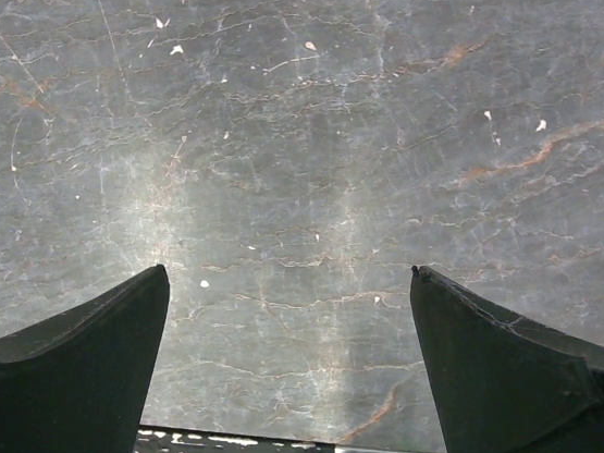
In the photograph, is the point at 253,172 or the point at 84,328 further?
the point at 253,172

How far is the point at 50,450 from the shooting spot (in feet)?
0.248

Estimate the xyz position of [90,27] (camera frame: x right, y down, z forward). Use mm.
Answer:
(-176, -165, 349)

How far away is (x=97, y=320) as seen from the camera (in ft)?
0.311

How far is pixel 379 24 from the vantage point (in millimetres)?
351

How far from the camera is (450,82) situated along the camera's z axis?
0.359 meters

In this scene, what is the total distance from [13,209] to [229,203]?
0.195 meters

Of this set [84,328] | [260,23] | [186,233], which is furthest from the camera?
[186,233]

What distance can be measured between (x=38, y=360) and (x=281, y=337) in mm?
332

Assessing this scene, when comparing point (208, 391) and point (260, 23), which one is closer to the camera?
point (260, 23)

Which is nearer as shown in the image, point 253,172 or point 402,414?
point 253,172

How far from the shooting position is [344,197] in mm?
374

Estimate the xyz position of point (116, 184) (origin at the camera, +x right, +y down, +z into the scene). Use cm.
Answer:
(-16.3, -3.7, 37.0)

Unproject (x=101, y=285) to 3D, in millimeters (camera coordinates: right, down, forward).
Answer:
(-184, 55, 384)

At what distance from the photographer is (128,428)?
0.366 ft

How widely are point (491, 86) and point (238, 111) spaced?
8.42 inches

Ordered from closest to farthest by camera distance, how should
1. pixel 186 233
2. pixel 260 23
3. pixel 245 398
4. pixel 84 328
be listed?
pixel 84 328
pixel 260 23
pixel 186 233
pixel 245 398

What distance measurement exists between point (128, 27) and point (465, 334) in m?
0.362

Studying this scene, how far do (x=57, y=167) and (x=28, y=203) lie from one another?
43mm

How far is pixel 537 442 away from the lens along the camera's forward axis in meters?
0.074

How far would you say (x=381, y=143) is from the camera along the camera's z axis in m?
0.367

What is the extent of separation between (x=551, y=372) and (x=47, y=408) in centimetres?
8.7

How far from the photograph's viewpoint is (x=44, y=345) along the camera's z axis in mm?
79
